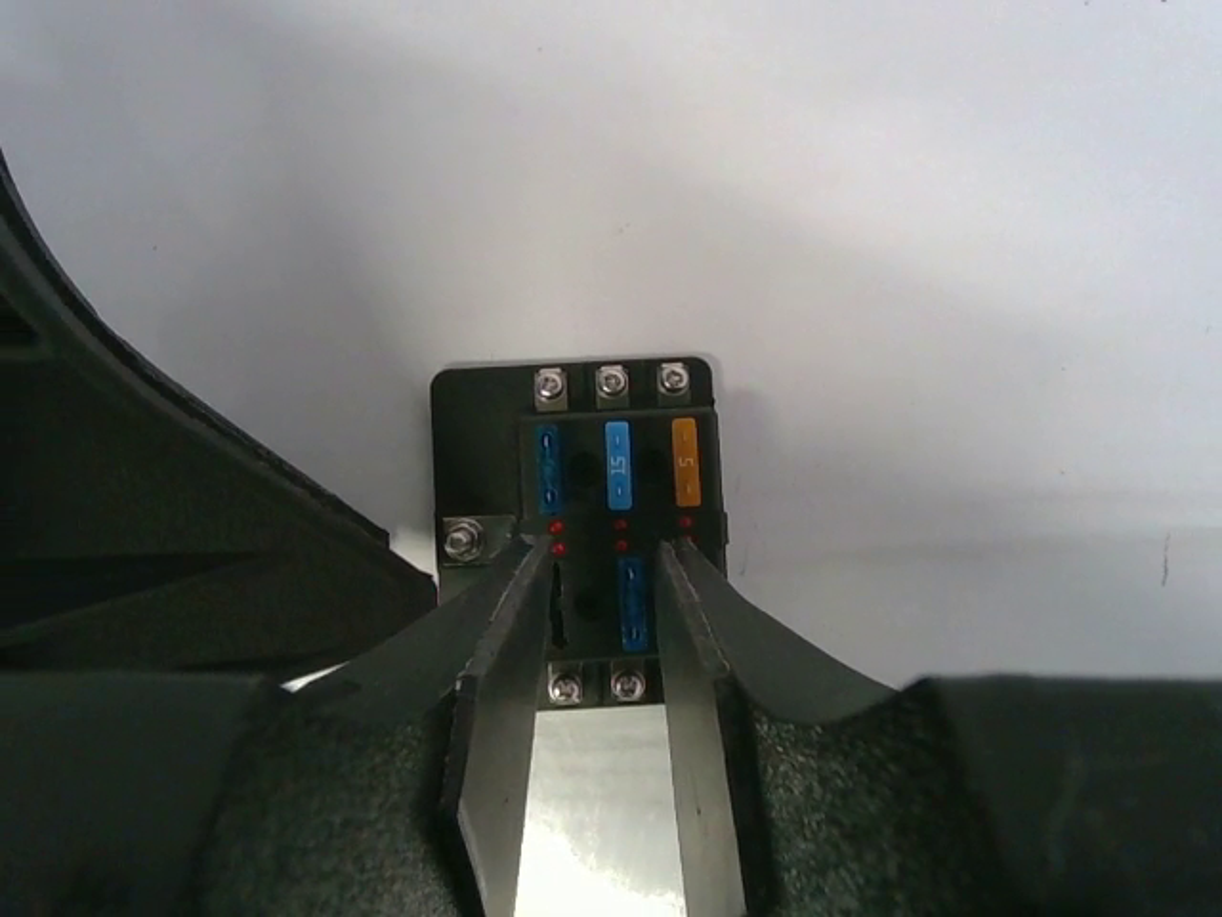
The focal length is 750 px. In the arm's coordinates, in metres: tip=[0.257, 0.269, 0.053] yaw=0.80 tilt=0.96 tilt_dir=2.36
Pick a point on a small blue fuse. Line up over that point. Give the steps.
Small blue fuse: pixel (617, 428)
Going straight down, the gripper lands at: (591, 551)
Offset right in the image ≈ 0.007 m
Offset up in the image ≈ 0.026 m
Image right, in the arm's axes = (cos(yaw), sin(yaw)) = (cos(0.80), sin(0.80)) = (0.697, 0.717)
Image up, in the arm's axes = (-sin(yaw), cos(yaw)) = (-0.717, 0.697)
Move = offset right * image right + offset up * image up = 0.007 * (0.697, 0.717) + 0.026 * (-0.717, 0.697) = (-0.014, 0.023) m
Goal = tip + move = (0.257, 0.269) + (-0.014, 0.023) = (0.243, 0.292) m
Distance to move = sqrt((-0.014)^2 + 0.023^2) = 0.027 m
Lined up before moving (within 0.02 m)? 0.027 >= 0.02, so no
